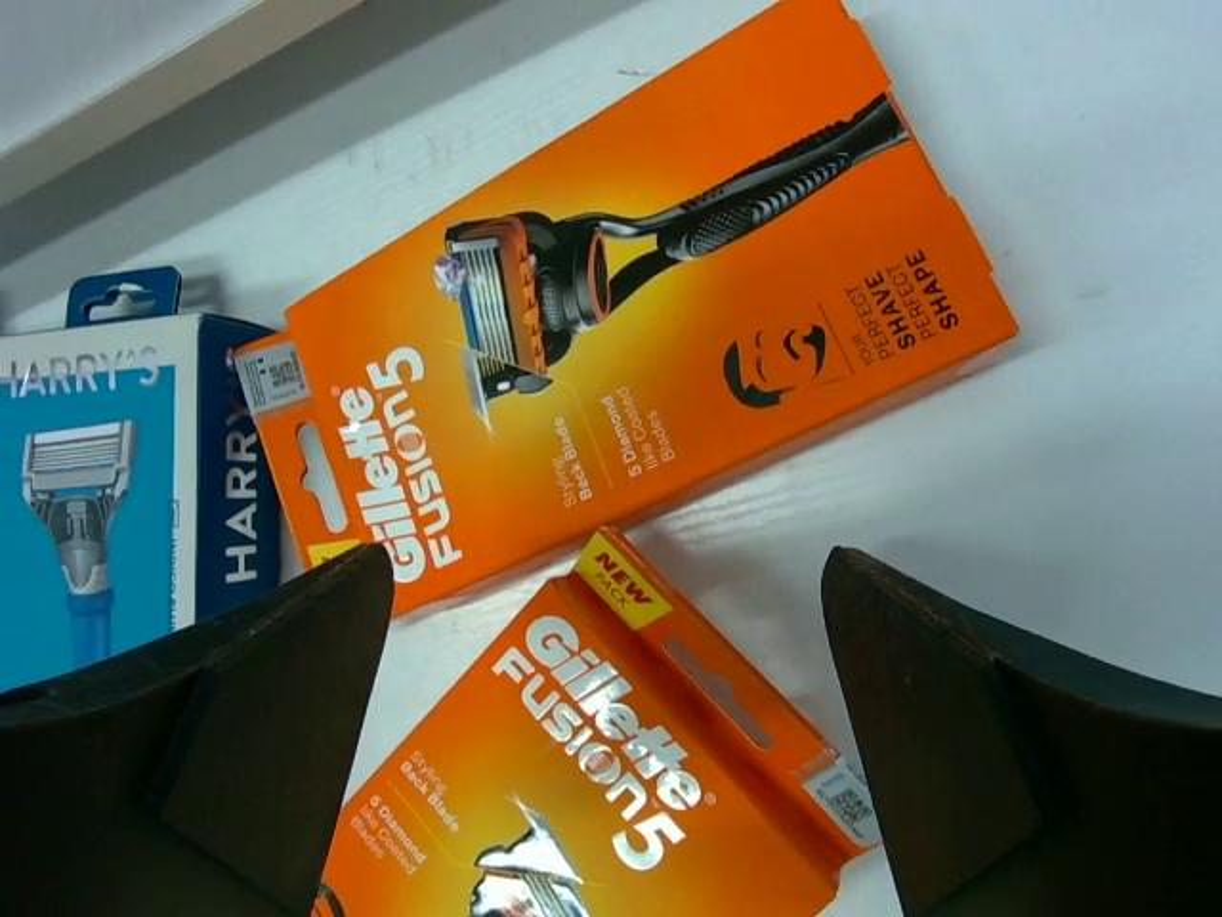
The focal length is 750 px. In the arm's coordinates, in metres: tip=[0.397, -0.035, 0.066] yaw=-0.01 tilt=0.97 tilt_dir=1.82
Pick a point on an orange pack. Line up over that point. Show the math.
Orange pack: at (579, 344)
Where the gripper would land: (674, 535)
Error right in the picture ≈ -0.020 m
Error up in the picture ≈ 0.051 m
Picture right, in the arm's axes = (cos(yaw), sin(yaw)) = (cos(-0.01), sin(-0.01)) = (1.000, -0.010)
Picture up, in the arm's axes = (-sin(yaw), cos(yaw)) = (0.010, 1.000)
Move = error right × picture right + error up × picture up = -0.020 × (1.000, -0.010) + 0.051 × (0.010, 1.000) = (-0.019, 0.051) m
Target = tip + move = (0.397, -0.035) + (-0.019, 0.051) = (0.378, 0.016) m
Distance to move = √((-0.019)² + 0.051²) = 0.054 m
Lined up to begin with (within 0.02 m)? 0.054 ≥ 0.02, so no
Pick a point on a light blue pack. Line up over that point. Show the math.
Light blue pack: at (138, 495)
Where the gripper would land: (674, 535)
Error right in the picture ≈ -0.161 m
Error up in the picture ≈ 0.010 m
Picture right, in the arm's axes = (cos(yaw), sin(yaw)) = (cos(-0.01), sin(-0.01)) = (1.000, -0.010)
Picture up, in the arm's axes = (-sin(yaw), cos(yaw)) = (0.010, 1.000)
Move = error right × picture right + error up × picture up = -0.161 × (1.000, -0.010) + 0.010 × (0.010, 1.000) = (-0.161, 0.012) m
Target = tip + move = (0.397, -0.035) + (-0.161, 0.012) = (0.236, -0.023) m
Distance to move = √((-0.161)² + 0.012²) = 0.161 m
Lined up to begin with (within 0.02 m)? 0.161 ≥ 0.02, so no
